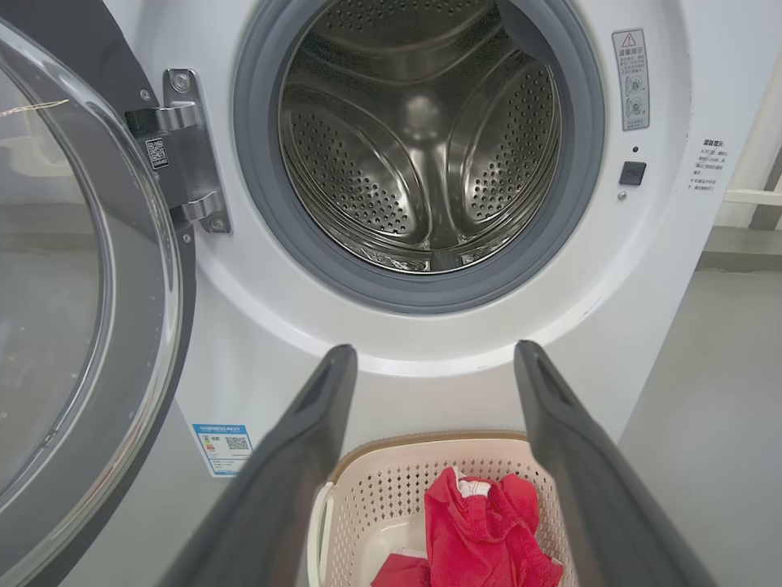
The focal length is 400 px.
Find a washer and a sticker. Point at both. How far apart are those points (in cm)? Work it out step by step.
Washer: pixel (225, 141), depth: about 34.2 cm
Sticker: pixel (630, 51), depth: about 31.4 cm
Offset across the image: about 35.1 cm
Depth offset = 34.2 - 31.4 = 2.8 cm
Distance = sqrt(offset across the image^2 + depth offset^2) = sqrt(35.1^2 + 2.8^2) = 35.2 cm
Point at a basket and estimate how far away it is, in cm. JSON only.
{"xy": [366, 514], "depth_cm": 51.2}
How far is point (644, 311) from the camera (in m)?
0.440
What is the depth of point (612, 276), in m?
0.428
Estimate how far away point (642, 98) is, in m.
0.335
